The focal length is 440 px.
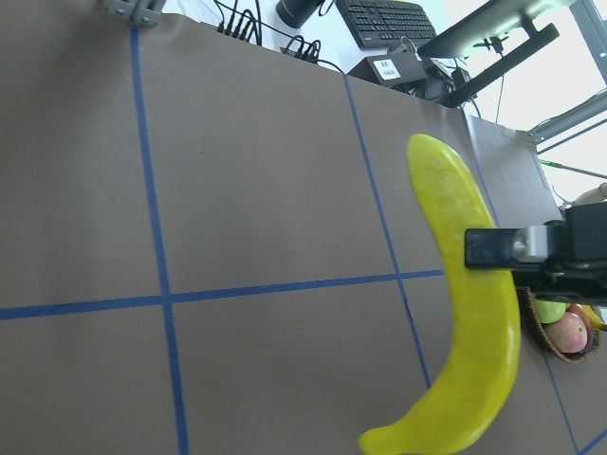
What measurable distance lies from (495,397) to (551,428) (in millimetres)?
742

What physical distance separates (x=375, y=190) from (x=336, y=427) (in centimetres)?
39.5

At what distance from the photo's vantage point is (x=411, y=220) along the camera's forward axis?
80.4 centimetres

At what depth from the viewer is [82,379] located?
399mm

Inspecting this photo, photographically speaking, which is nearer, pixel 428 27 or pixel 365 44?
pixel 365 44

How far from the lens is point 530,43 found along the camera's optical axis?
1057 mm

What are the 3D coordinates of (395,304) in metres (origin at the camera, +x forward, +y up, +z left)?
(0.695, -0.119, -0.144)

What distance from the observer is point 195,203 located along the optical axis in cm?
53.7

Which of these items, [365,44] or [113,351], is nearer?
[113,351]

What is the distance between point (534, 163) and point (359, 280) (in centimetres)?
89.4

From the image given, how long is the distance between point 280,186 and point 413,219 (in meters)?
0.30

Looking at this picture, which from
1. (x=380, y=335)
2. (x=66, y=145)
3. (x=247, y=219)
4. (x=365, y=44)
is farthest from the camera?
(x=365, y=44)

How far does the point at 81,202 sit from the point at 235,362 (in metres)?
0.24

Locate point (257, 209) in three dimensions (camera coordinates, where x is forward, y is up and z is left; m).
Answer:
(0.592, 0.026, 0.062)

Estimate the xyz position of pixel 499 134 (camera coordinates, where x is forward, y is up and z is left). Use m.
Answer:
(1.199, 0.260, -0.534)

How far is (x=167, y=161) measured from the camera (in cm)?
53.3

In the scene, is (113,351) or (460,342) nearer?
(460,342)

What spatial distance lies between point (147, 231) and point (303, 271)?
0.21 metres

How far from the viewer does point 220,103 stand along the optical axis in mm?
619

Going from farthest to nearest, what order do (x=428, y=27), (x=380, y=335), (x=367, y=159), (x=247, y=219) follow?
(x=428, y=27) → (x=367, y=159) → (x=380, y=335) → (x=247, y=219)

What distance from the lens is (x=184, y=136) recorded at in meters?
0.56

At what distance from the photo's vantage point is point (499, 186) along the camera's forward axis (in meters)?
1.08

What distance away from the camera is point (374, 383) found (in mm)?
610
